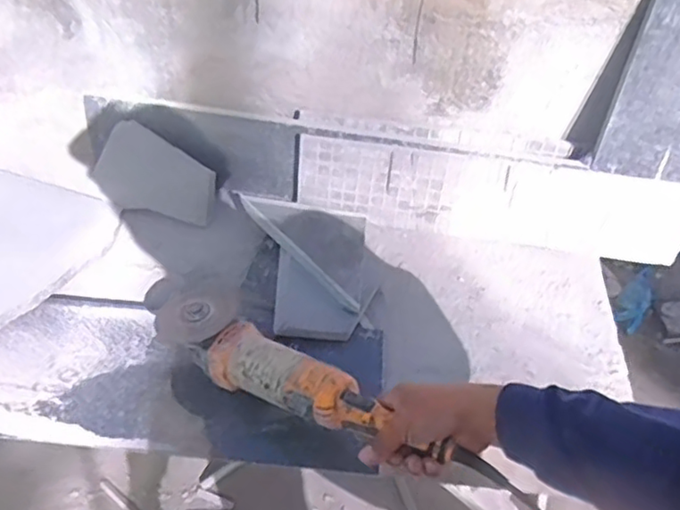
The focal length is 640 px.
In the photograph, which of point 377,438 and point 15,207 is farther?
point 15,207

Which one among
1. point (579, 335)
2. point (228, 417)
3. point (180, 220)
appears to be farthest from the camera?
point (180, 220)

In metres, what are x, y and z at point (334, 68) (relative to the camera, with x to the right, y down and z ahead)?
(-0.009, -0.277, 0.944)

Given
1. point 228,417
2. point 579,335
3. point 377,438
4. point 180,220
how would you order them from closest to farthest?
1. point 377,438
2. point 228,417
3. point 579,335
4. point 180,220

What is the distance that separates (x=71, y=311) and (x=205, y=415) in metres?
0.25

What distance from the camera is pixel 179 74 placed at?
969 millimetres

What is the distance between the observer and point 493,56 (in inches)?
35.21

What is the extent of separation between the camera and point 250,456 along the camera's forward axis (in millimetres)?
746

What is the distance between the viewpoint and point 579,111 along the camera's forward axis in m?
0.94

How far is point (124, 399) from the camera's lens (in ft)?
2.54

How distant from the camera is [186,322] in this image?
762mm

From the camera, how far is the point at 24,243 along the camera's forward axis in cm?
90.6

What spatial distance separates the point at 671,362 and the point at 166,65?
1.54 meters

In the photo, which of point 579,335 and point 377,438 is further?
point 579,335

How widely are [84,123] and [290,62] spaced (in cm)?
37.9

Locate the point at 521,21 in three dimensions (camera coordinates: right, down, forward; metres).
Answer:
(0.243, -0.312, 0.853)

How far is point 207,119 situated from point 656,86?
642 mm

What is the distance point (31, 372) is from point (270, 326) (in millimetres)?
303

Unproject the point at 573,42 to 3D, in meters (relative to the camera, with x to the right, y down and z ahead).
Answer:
(0.316, -0.288, 0.864)

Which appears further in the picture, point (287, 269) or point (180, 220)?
point (180, 220)

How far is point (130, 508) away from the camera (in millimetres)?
1426

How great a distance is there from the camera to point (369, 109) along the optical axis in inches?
38.81

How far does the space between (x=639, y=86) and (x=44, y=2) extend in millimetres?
848
